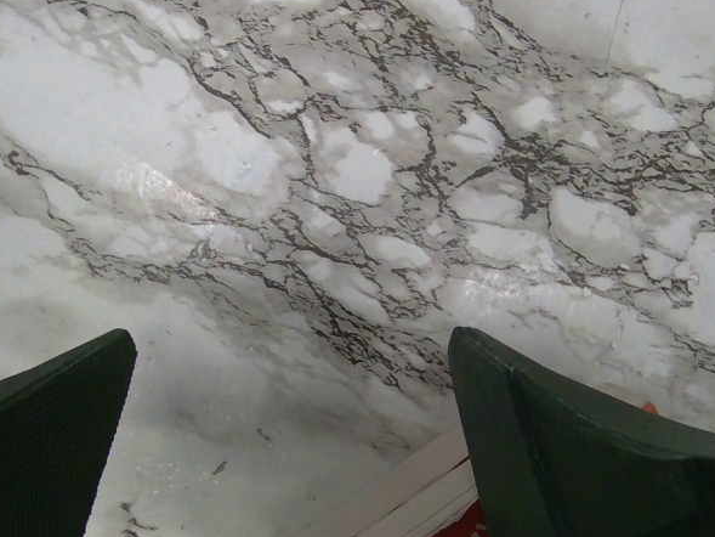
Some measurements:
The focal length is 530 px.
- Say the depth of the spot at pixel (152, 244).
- It's 17.9 centimeters away.
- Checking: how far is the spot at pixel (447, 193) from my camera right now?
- 19.5 centimeters, roughly.
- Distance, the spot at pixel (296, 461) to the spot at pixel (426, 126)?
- Roughly 13.0 centimeters in a straight line.
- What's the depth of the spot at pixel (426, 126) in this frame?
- 19.3 centimeters, roughly.
